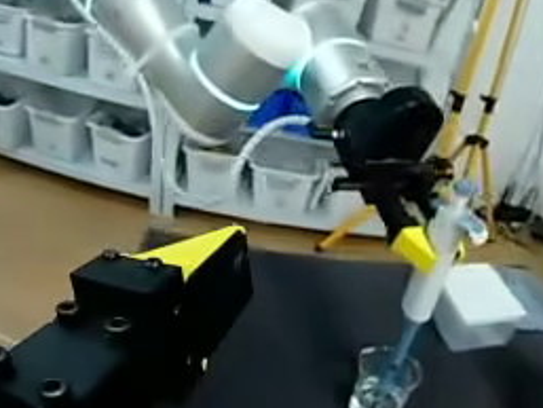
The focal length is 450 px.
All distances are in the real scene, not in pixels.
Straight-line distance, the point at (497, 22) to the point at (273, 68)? Roughly 82.4 in.
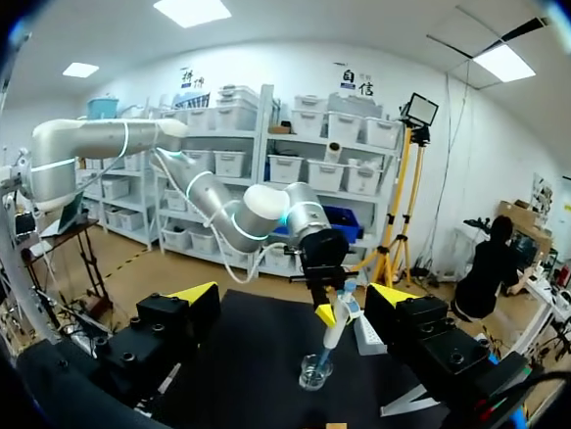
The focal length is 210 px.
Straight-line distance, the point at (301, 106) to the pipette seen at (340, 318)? Roughly 67.3 in.
